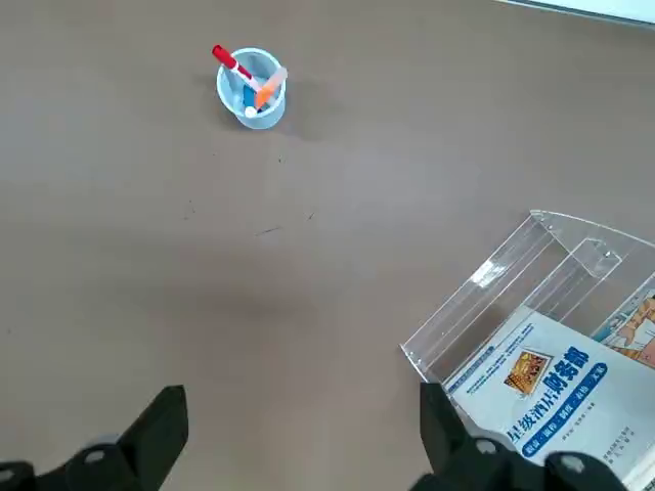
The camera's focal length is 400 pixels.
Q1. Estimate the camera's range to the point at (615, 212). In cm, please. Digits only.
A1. 65

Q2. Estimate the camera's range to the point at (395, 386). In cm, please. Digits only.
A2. 67

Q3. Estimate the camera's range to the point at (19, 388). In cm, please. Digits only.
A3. 64

